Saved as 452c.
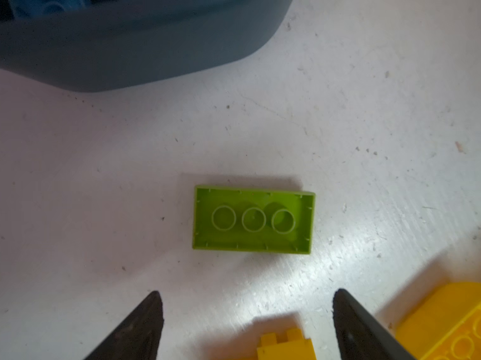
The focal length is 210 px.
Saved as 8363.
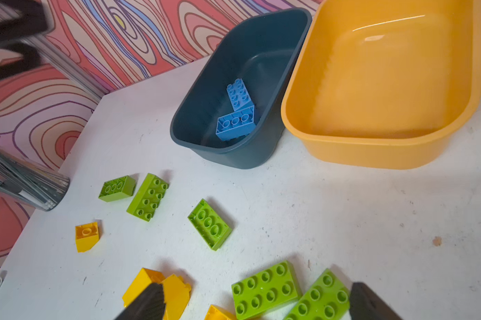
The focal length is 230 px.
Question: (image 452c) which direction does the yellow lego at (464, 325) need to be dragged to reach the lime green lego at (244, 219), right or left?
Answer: Left.

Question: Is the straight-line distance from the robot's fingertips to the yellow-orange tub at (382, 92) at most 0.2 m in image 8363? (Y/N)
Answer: N.

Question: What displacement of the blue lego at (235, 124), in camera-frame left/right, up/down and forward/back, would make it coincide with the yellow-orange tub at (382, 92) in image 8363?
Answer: 0.184 m to the right, then 0.028 m up, then 0.061 m back.

